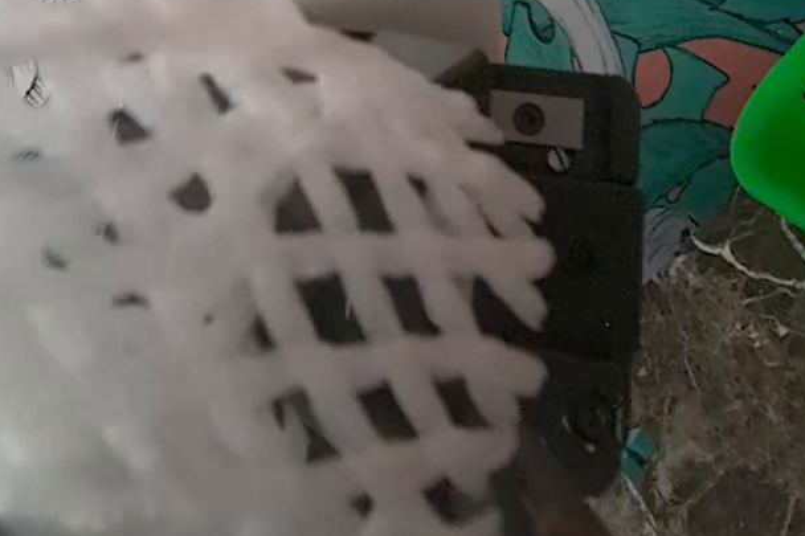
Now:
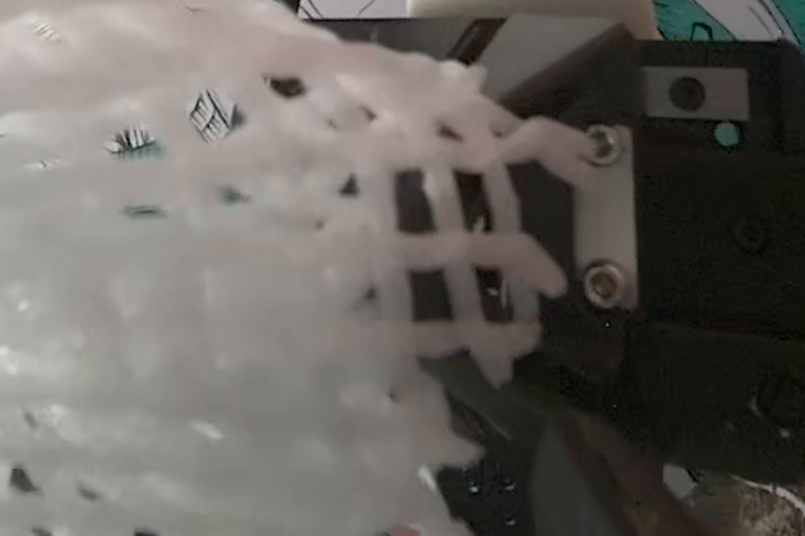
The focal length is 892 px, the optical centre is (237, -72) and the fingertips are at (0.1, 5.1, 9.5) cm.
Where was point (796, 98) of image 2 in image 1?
[622, 130]
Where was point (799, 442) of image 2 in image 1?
[601, 455]
